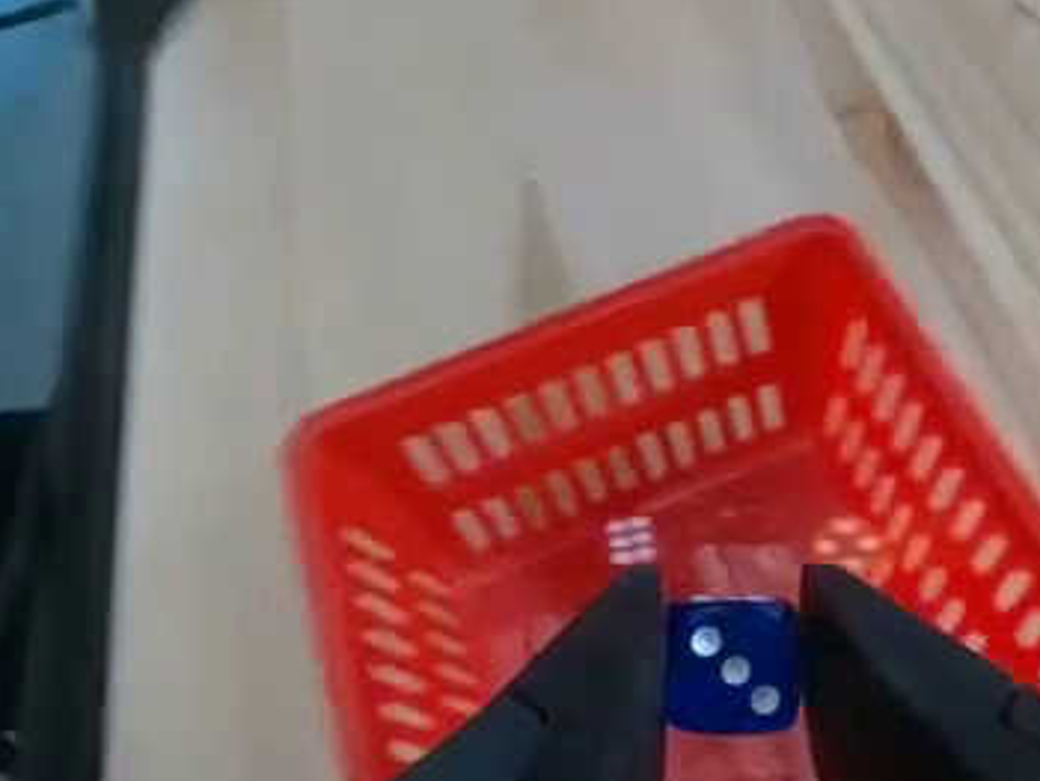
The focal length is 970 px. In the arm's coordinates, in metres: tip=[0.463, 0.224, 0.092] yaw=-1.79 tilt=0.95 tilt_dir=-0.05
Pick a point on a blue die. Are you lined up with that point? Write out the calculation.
Blue die: at (729, 663)
Where the gripper would land, going straight down: (746, 596)
Gap right in the image ≈ -0.002 m
Gap up in the image ≈ -0.009 m
Image right, in the arm's axes = (cos(yaw), sin(yaw)) = (cos(-1.79), sin(-1.79)) = (-0.217, -0.976)
Image up, in the arm's axes = (-sin(yaw), cos(yaw)) = (0.976, -0.217)
Move = gap right × image right + gap up × image up = -0.002 × (-0.217, -0.976) + (-0.009) × (0.976, -0.217) = (-0.008, 0.004) m
Target = tip + move = (0.463, 0.224) + (-0.008, 0.004) = (0.455, 0.228) m
Length of the move = √((-0.008)² + 0.004²) = 0.009 m
Lined up (within 0.02 m)? 0.009 < 0.02, so yes
